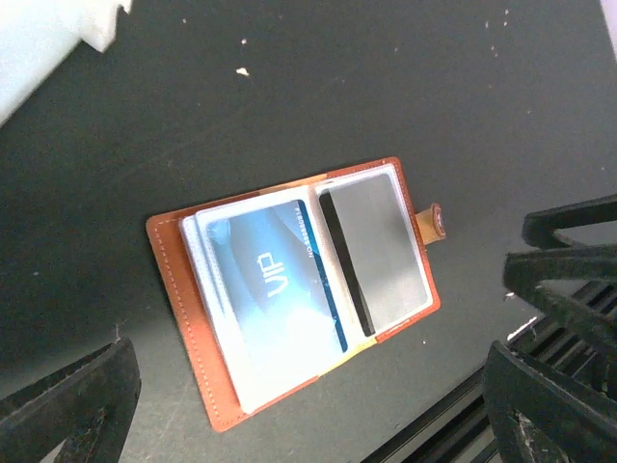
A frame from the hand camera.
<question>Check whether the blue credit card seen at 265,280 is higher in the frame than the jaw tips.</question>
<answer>Yes.</answer>
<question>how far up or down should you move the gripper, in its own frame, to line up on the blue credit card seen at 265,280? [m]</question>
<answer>The up/down offset of the blue credit card seen at 265,280 from the tool axis, in the gripper's frame, is 0.03 m down.</answer>
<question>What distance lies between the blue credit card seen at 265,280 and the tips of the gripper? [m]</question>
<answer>The fingertips are 0.09 m from the blue credit card seen at 265,280.</answer>
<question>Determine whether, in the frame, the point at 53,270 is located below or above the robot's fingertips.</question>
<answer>In the frame, the point at 53,270 is above the robot's fingertips.</answer>
